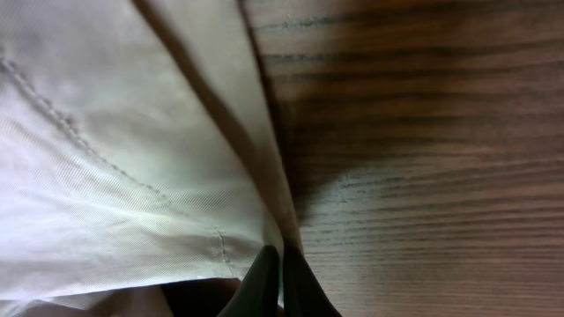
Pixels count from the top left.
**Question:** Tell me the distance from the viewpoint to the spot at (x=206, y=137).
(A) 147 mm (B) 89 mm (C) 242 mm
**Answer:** B

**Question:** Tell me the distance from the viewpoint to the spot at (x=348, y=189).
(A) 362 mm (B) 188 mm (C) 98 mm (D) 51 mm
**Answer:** C

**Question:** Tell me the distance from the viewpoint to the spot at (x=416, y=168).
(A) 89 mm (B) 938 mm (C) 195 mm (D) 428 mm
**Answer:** A

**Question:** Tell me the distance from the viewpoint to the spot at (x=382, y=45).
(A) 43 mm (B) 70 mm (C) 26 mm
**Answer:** B

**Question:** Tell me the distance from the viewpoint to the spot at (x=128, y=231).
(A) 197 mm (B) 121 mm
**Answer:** B

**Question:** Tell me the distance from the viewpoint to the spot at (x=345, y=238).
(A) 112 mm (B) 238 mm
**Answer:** A

